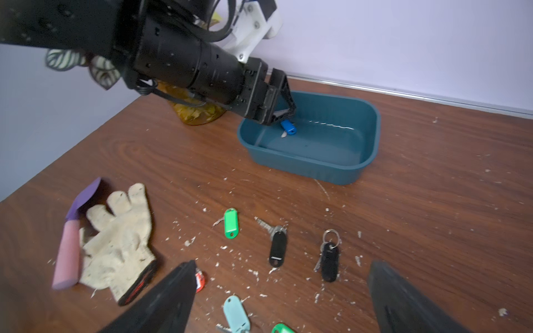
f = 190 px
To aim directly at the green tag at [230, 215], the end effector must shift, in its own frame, down.
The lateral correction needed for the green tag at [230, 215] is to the left.
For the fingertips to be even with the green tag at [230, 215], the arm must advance 20.0 cm.
